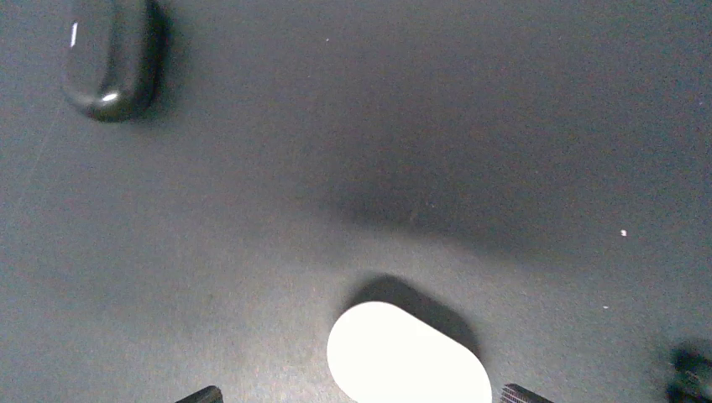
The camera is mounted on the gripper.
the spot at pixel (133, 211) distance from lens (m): 0.175
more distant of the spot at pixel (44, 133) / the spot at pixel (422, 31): spot at pixel (44, 133)
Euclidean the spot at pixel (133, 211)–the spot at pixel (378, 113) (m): 0.126
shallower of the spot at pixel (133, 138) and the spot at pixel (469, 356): spot at pixel (469, 356)
